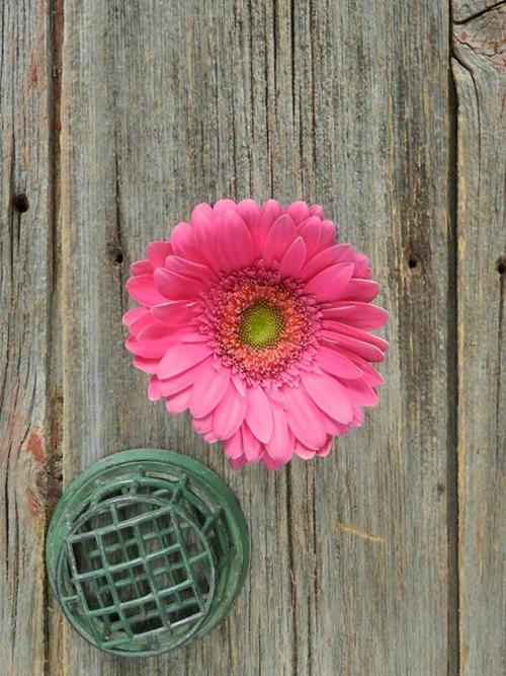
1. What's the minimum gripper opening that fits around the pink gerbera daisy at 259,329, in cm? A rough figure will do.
I'd say 9 cm.
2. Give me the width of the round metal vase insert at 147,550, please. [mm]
Somewhere near 85 mm.
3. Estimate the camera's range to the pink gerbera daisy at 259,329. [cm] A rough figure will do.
38 cm or so.
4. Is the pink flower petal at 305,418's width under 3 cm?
Yep.
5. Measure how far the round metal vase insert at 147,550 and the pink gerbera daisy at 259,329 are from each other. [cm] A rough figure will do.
Straight line: 12 cm.
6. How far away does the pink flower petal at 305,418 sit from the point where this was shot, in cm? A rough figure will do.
The camera is 36 cm from the pink flower petal at 305,418.
